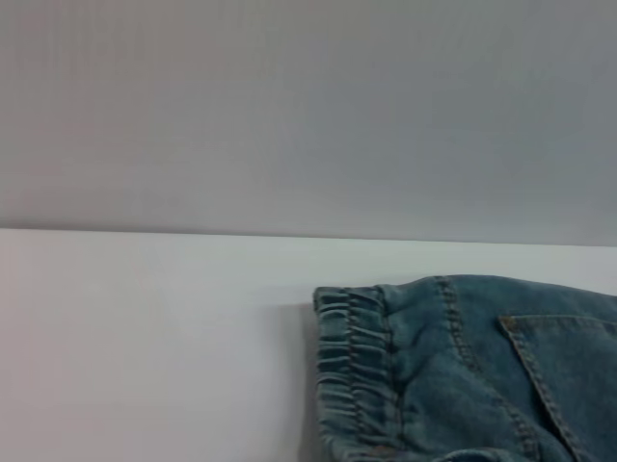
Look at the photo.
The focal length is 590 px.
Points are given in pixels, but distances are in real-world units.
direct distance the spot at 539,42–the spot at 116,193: 29.9 centimetres.
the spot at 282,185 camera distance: 42.5 centimetres.
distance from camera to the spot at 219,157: 39.8 centimetres.
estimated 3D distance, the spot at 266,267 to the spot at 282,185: 6.1 centimetres.
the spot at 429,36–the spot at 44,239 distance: 28.2 centimetres.
